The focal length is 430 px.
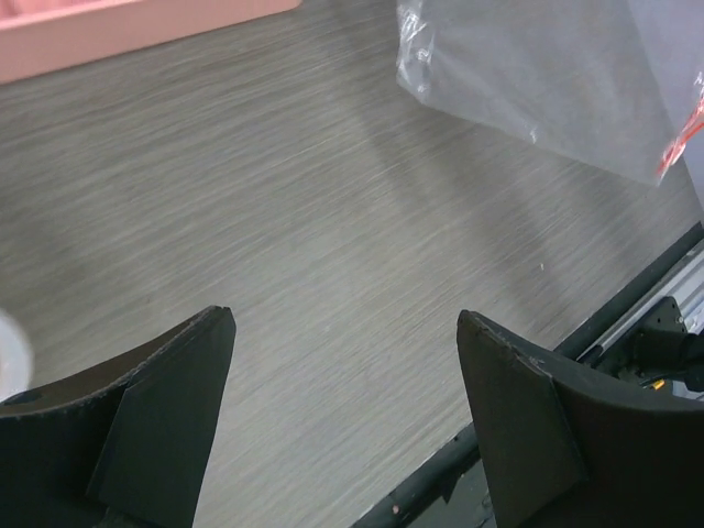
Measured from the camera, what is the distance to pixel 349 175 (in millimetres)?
424

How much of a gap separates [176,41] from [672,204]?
699 mm

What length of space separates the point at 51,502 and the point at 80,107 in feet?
1.167

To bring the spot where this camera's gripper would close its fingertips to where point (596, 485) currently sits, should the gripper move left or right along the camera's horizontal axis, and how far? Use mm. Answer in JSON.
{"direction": "right", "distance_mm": 42}

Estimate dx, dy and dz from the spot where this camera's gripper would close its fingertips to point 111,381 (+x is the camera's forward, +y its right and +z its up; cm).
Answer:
(-6.5, -4.4, -0.4)

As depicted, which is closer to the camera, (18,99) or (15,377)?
(15,377)

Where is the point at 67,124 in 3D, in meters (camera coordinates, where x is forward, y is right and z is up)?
(0.329, -0.220, 0.109)

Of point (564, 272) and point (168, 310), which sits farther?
point (564, 272)

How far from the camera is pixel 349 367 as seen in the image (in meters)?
0.412

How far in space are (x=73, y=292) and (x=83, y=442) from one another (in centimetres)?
30.9

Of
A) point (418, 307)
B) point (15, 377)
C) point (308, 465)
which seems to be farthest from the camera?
point (418, 307)

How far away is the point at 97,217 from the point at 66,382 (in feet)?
0.956

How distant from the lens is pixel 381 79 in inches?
17.57

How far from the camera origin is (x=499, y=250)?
498 millimetres

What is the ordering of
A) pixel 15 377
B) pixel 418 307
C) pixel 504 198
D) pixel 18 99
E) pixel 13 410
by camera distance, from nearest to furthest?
1. pixel 13 410
2. pixel 15 377
3. pixel 18 99
4. pixel 418 307
5. pixel 504 198

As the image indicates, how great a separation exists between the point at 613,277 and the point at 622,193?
121mm

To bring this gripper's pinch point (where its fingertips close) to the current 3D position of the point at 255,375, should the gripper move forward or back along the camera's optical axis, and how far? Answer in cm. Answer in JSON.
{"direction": "forward", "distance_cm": 22.6}

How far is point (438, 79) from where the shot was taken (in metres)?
0.470

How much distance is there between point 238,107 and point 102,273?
18.1cm

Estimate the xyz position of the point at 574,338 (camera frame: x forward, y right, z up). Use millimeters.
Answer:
(544, 281, -91)

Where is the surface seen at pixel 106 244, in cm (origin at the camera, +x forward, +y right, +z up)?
(33.4, -19.3, 1.7)

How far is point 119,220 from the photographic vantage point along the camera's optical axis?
13.36 inches

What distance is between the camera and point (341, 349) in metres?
0.410

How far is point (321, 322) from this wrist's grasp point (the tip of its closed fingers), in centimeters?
25.8

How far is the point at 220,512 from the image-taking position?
1.169 ft

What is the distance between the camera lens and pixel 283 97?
1.317ft

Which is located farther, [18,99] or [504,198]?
[504,198]
